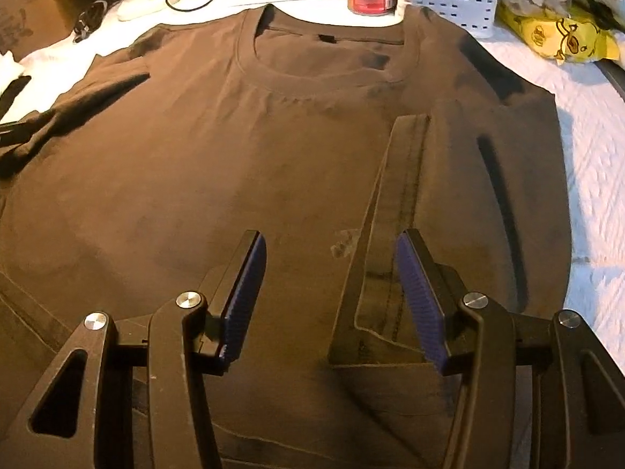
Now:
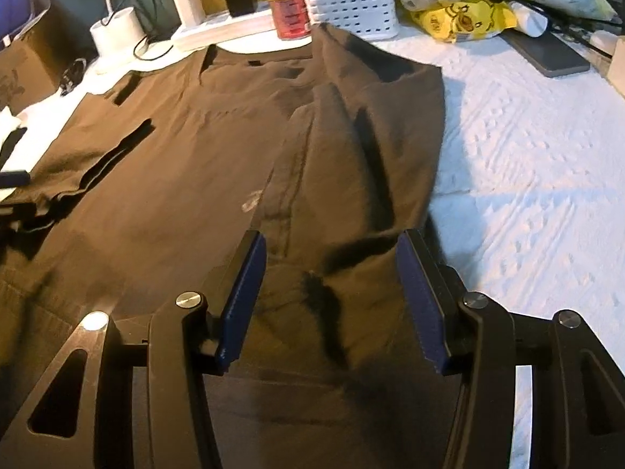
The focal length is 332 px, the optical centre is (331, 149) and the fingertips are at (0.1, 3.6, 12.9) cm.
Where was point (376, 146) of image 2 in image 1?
[508, 195]
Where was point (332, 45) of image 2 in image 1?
[441, 41]
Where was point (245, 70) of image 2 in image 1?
[316, 47]
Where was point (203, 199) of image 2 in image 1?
[266, 211]
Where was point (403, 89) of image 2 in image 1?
[525, 119]
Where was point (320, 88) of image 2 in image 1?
[442, 104]
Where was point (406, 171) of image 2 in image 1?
[545, 235]
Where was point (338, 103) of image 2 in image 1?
[463, 128]
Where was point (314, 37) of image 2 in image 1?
[410, 23]
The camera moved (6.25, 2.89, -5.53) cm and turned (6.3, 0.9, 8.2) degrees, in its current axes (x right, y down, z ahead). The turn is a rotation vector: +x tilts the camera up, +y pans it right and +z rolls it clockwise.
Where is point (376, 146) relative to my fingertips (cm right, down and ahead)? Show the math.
In image 1: (508, 195)
Lens distortion: too large to triangulate
Depth ≈ 20.3 cm
Right of the camera = (x - centre x) · depth / focal length = (376 - 331) · 20.3 / 332 = 2.8 cm
Down from the camera = (y - centre y) · depth / focal length = (146 - 149) · 20.3 / 332 = -0.2 cm
From the fingertips = (right, down, depth) - fingertips = (2.8, -0.2, 20.3) - (0.1, 3.6, 12.9) = (2.7, -3.8, 7.4) cm
Would closing now pinch that exact spot? no
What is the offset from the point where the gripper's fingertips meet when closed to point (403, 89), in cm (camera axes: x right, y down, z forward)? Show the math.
In image 1: (525, 119)
Lens distortion: too large to triangulate
Depth ≈ 24.1 cm
Right of the camera ≈ 5.4 cm
Down from the camera ≈ -4.5 cm
From the fingertips = (right, down, depth) - fingertips = (5.4, -4.5, 24.1) - (0.1, 3.6, 12.9) = (5.3, -8.1, 11.2) cm
Would closing now pinch that exact spot? no
